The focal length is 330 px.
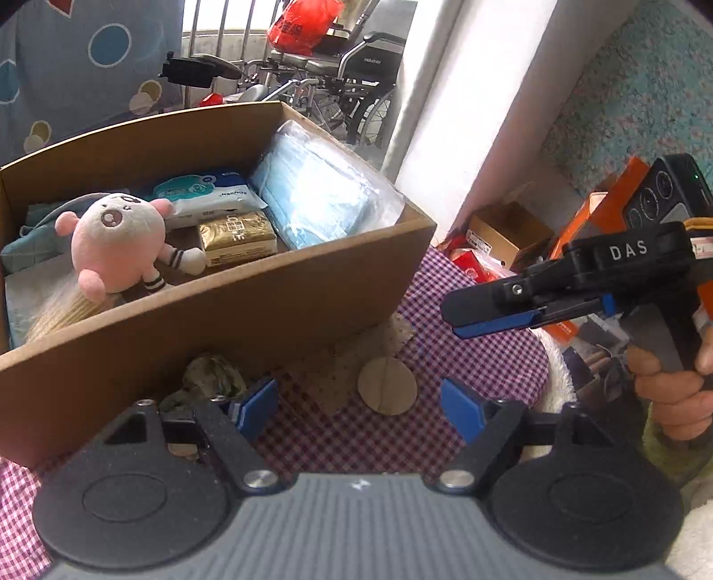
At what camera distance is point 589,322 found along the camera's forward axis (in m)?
0.713

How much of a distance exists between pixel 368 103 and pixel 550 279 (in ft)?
4.105

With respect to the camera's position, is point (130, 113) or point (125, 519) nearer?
point (125, 519)

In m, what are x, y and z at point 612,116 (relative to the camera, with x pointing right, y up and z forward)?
(0.998, 0.731, 0.856)

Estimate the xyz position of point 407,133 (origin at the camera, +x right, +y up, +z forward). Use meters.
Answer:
(0.173, 0.588, 1.042)

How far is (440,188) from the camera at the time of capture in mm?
1052

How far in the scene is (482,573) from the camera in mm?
34

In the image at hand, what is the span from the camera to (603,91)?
2.759ft

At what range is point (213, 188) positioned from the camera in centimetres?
33.1

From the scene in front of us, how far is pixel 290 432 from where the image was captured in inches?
9.15

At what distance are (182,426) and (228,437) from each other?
20 millimetres

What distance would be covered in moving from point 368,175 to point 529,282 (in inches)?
7.12

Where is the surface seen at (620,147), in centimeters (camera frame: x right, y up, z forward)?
(101.9, 60.6, 88.1)

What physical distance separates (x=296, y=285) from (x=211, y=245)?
0.480 ft

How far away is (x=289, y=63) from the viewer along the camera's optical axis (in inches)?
41.43

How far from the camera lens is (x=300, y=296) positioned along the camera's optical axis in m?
0.203

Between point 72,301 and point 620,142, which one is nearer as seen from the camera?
point 72,301

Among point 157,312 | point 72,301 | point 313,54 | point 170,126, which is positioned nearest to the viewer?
point 157,312

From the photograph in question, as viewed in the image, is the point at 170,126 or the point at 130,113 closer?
the point at 170,126

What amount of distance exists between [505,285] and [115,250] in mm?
268

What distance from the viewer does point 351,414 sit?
0.255 meters

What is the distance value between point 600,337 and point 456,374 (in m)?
0.679

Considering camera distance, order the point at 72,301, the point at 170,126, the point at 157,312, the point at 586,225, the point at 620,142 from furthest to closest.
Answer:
the point at 620,142, the point at 586,225, the point at 170,126, the point at 72,301, the point at 157,312
